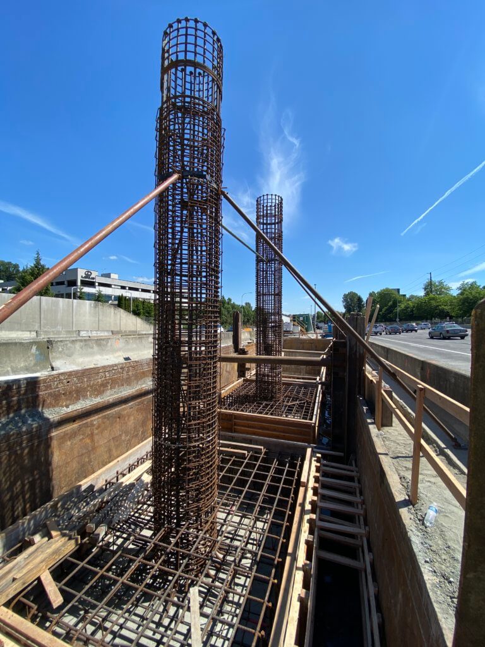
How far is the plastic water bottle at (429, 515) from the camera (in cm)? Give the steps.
Opposite edges: (435, 503), (426, 527)
True size ≈ 23.5 cm
Apparent size = √((435 - 426)² + (527 - 503)²) = 26 px
Focal length ≈ 290 px
Distance from the camera = focal length × true size / apparent size = 290 × 23.5 / 26 = 262.1 cm
